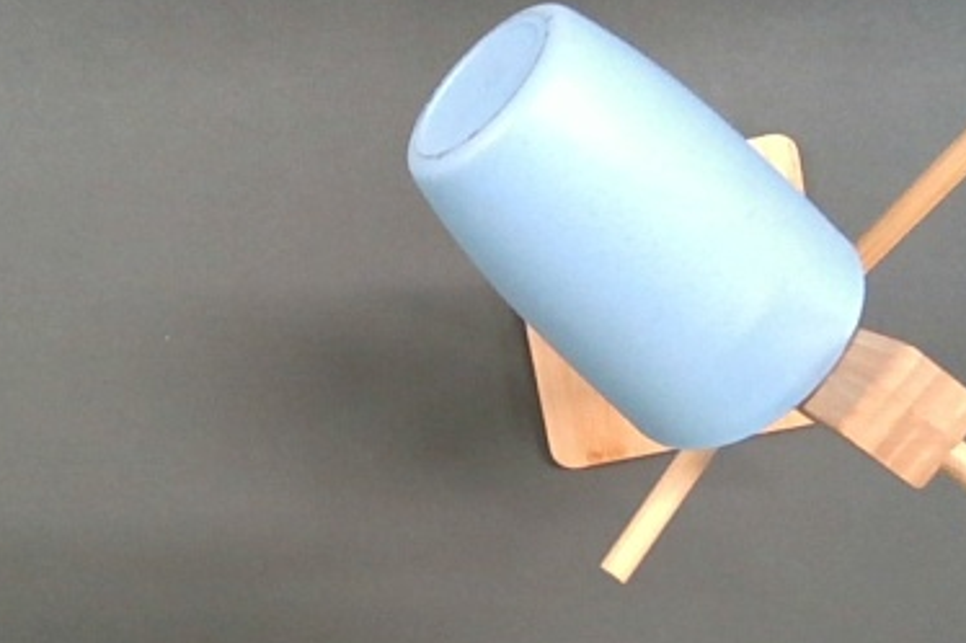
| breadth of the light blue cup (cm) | 6.8 |
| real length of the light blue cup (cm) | 12.1 |
